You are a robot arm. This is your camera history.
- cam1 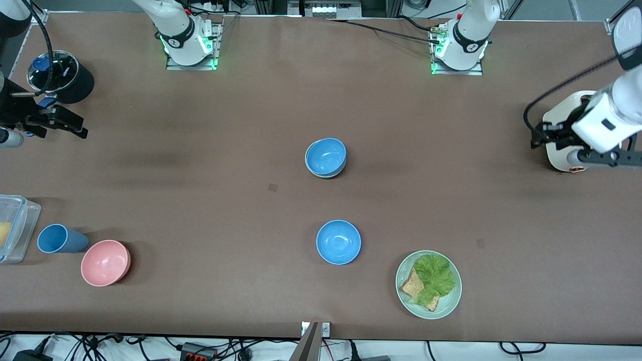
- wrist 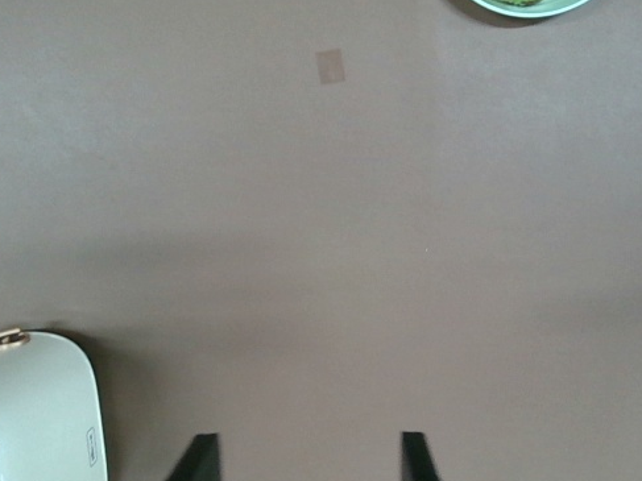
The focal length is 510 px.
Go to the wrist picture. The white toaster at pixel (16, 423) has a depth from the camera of 16.6 in.
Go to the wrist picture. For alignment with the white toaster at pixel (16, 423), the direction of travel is left.
